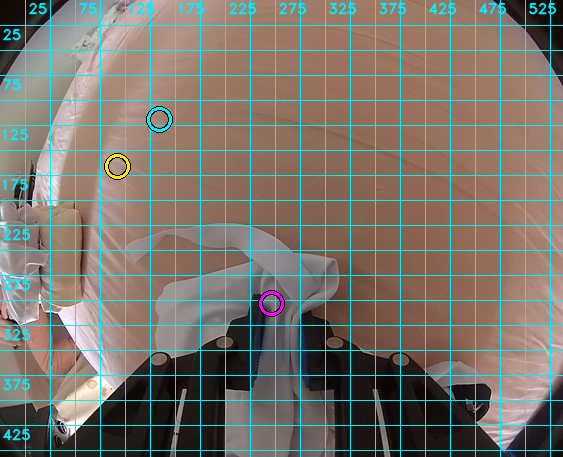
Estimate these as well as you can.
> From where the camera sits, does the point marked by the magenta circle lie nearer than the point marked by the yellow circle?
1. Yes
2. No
1. Yes
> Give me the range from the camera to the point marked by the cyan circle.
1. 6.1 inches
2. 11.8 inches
1. 6.1 inches
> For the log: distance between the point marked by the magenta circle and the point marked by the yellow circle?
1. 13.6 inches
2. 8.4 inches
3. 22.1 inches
2. 8.4 inches
